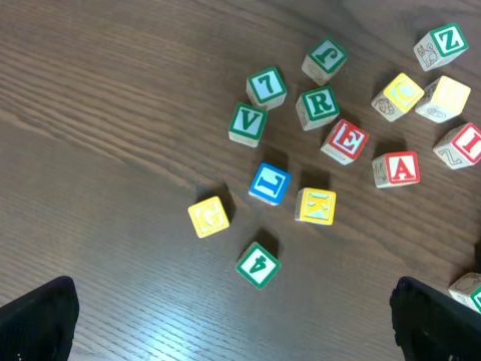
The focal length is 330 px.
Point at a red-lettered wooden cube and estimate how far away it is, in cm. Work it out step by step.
Position in the image: (344, 144)
Opposite edges: (330, 133), (359, 151)
Apparent size = sqrt((359 - 330)^2 + (151 - 133)^2) = 34 px
Physical size ≈ 3.1 cm
Depth = focal length * physical size / apparent size = 330 * 3.1 / 34 = 30.1 cm
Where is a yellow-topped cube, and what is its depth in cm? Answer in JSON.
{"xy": [442, 103], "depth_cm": 30.5}
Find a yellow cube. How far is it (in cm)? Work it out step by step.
Position in the image: (207, 216)
Opposite edges: (202, 202), (214, 233)
Apparent size = sqrt((214 - 202)^2 + (233 - 202)^2) = 33 px
Physical size ≈ 3.0 cm
Depth = focal length * physical size / apparent size = 330 * 3.0 / 33 = 30.0 cm
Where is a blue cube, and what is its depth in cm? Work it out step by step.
Position in the image: (271, 184)
Opposite edges: (263, 201), (276, 169)
Apparent size = sqrt((276 - 263)^2 + (201 - 169)^2) = 35 px
Physical size ≈ 3.2 cm
Depth = focal length * physical size / apparent size = 330 * 3.2 / 35 = 30.2 cm
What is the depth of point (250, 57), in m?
0.35
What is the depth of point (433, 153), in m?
0.33
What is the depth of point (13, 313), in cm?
7.0
